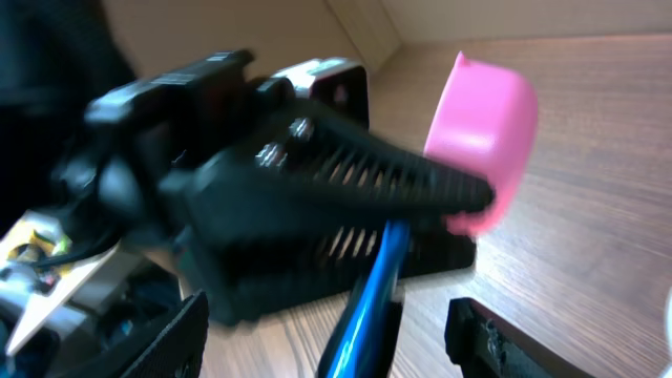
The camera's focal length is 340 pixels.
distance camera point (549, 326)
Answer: approximately 11.9 in
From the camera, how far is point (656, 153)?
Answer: approximately 13.2 in
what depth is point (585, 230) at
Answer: approximately 13.0 in
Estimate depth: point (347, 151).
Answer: approximately 4.7 in
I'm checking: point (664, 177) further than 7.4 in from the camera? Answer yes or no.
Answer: yes
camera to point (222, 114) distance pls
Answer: approximately 4.7 in
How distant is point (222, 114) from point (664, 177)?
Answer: approximately 16.0 in
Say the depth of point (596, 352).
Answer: approximately 10.7 in
